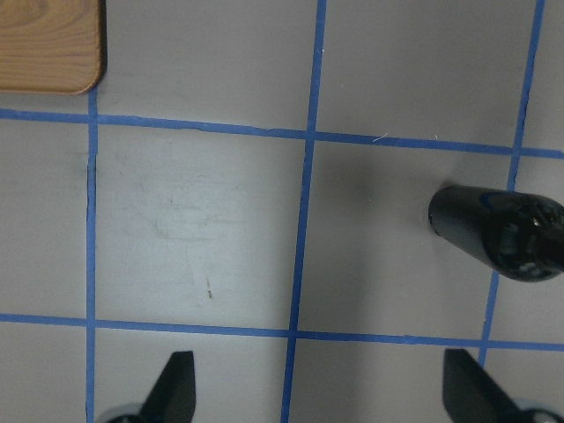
The vertical component of the bottle near (x=512, y=231)'s offset from the gripper axis, in the wrist image, is 2.5cm up.
Along the gripper's pointing direction, the bottle near (x=512, y=231) lies ahead of the fingertips by 16.6cm.
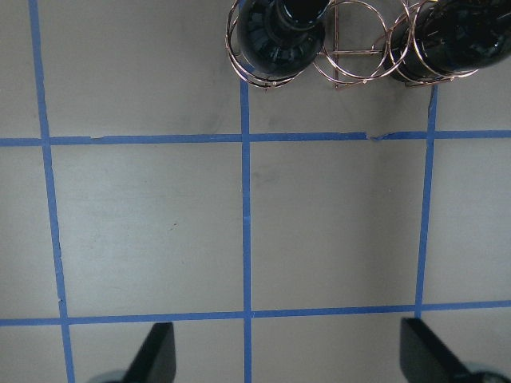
The vertical component of the bottle near (x=290, y=44)'s offset from the gripper axis, in the wrist image, is 15.6cm up.
Along the gripper's pointing direction, the bottle near (x=290, y=44) lies ahead of the fingertips by 12.6cm.
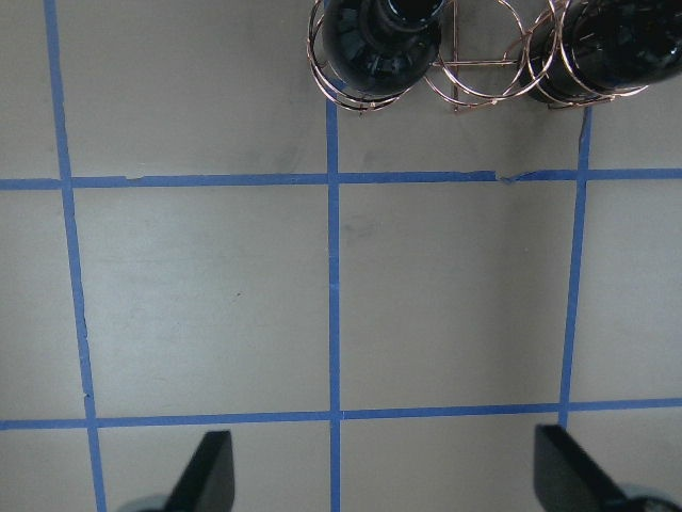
The vertical component of the bottle near (x=382, y=43)'s offset from the gripper axis, in the wrist image, is 16.2cm up.
Along the gripper's pointing direction, the bottle near (x=382, y=43) lies ahead of the fingertips by 11.6cm.
